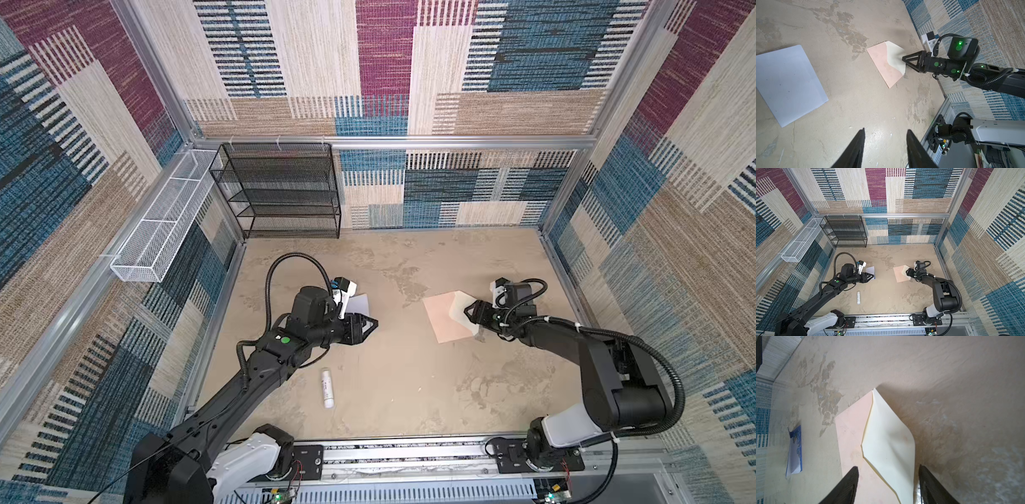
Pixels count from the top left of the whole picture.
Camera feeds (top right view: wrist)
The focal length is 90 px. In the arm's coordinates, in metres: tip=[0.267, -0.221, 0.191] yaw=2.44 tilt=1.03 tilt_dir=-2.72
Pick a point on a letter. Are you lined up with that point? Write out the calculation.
Letter: pixel (789, 84)
Spot straight below the gripper: (839, 130)
Gap right in the picture ~ -0.110 m
Gap up in the picture ~ 0.080 m
Picture right, in the arm's axes = (cos(yaw), sin(yaw)) = (cos(2.44), sin(2.44)) = (-0.764, 0.645)
Picture up, in the arm's axes = (-sin(yaw), cos(yaw)) = (-0.645, -0.764)
Move = gap right * picture right + gap up * picture up = -0.110 * (-0.764, 0.645) + 0.080 * (-0.645, -0.764) = (0.032, -0.132) m
Target = tip + move = (0.267, -0.221) + (0.032, -0.132) = (0.299, -0.353) m
Distance to move = sqrt(0.032**2 + (-0.132)**2) = 0.136 m
Lined up (within 0.02 m)? 0.136 >= 0.02, so no
